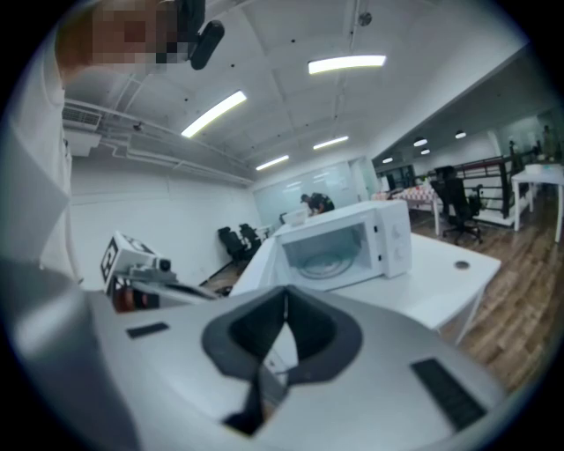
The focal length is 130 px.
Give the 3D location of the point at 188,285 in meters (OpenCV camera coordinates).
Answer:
(-0.134, 0.089, 0.149)

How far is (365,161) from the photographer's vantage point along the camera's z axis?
4.868m

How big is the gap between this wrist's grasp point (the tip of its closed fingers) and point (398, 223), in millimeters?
413

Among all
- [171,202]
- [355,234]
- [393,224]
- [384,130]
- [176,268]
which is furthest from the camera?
[384,130]

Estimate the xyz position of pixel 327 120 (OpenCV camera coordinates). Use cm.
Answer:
(150.1, -363.7, 396.2)

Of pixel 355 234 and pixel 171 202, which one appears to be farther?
pixel 171 202

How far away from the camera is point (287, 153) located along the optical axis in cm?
531.7

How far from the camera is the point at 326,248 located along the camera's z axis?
65.1 centimetres

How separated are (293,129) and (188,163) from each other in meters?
3.619

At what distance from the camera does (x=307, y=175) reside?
527.1 cm

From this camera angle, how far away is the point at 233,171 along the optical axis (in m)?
4.553

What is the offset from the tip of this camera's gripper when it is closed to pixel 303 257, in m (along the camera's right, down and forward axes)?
(0.101, 0.133, 0.563)

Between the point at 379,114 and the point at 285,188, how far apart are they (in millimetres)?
4286

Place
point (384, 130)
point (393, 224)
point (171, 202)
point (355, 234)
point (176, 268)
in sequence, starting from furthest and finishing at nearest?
point (384, 130), point (171, 202), point (176, 268), point (355, 234), point (393, 224)

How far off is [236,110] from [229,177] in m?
2.118

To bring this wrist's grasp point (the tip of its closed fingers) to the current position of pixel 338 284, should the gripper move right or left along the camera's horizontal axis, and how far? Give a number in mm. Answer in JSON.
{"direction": "right", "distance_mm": 195}

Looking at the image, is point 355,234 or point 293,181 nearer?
point 355,234

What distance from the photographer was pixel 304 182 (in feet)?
17.483

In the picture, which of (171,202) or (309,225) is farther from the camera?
(171,202)

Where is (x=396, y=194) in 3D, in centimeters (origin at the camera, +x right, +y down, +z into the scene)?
(269.5, -66.9, 265.3)

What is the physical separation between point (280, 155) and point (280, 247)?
5.687 m

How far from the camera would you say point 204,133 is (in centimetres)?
289.4

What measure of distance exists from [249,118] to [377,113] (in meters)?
3.775

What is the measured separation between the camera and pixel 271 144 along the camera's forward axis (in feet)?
14.758

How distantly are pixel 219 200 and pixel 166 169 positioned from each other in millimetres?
1801

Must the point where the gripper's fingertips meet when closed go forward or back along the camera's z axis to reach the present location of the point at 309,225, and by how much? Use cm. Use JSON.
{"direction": "forward", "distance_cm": 30.8}

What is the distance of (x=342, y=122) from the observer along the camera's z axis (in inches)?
151.07
